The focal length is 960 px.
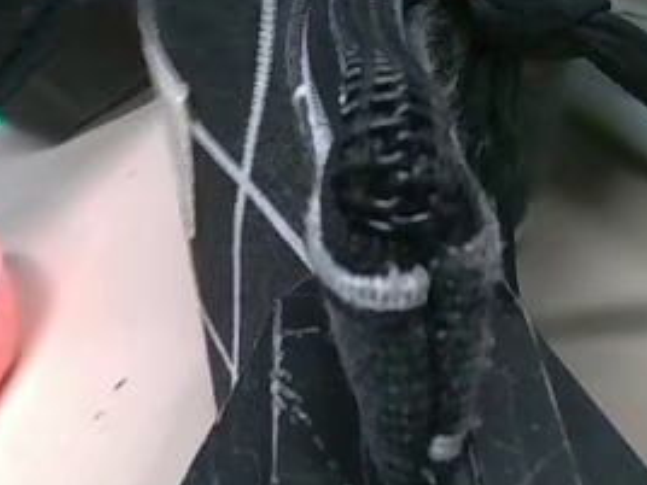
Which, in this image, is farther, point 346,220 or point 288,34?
point 288,34

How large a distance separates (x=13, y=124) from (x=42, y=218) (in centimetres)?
7.9

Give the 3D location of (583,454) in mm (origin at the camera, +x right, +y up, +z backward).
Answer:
(18, -15, -66)

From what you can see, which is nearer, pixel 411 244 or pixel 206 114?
pixel 411 244

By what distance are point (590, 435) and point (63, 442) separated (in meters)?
0.243

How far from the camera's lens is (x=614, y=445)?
0.222 feet

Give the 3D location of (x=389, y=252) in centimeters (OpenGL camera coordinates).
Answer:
(0.4, -0.1, -5.9)

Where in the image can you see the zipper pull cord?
[616, 63]

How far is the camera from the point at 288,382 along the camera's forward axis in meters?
0.072

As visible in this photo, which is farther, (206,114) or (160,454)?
(160,454)

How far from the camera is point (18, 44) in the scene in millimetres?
407

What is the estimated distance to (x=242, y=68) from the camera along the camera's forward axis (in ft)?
0.355

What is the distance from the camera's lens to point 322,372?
0.073m

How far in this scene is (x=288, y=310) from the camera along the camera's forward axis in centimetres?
8.1

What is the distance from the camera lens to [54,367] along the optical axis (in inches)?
12.75

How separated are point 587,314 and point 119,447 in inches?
5.57

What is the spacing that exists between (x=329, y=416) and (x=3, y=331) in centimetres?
28.6

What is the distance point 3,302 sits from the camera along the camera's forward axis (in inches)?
13.10
